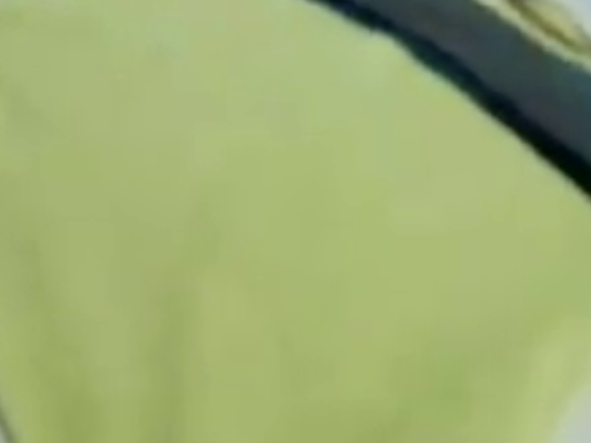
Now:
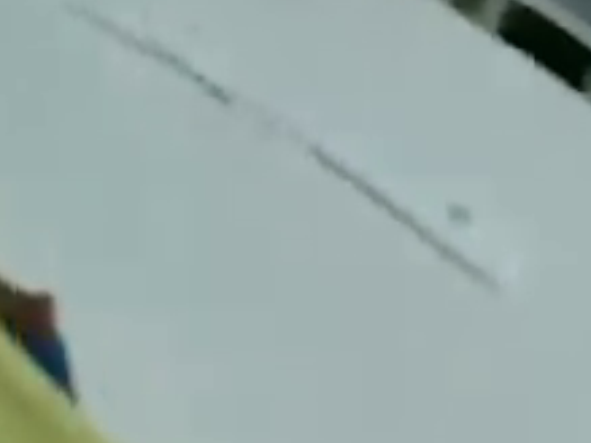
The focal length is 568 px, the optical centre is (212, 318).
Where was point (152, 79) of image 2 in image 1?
[584, 3]
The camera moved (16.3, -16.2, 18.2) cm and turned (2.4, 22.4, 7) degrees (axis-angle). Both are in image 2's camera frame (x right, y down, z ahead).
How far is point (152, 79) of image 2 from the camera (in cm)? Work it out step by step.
Same point in image 1: (584, 3)
Lens distortion: too large to triangulate
Depth ≈ 29.0 cm
